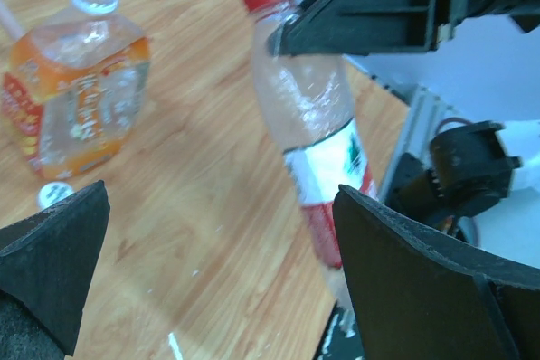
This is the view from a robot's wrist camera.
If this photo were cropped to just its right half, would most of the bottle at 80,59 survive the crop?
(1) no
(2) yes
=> (1)
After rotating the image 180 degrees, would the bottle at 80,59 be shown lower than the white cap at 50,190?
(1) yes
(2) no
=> (1)
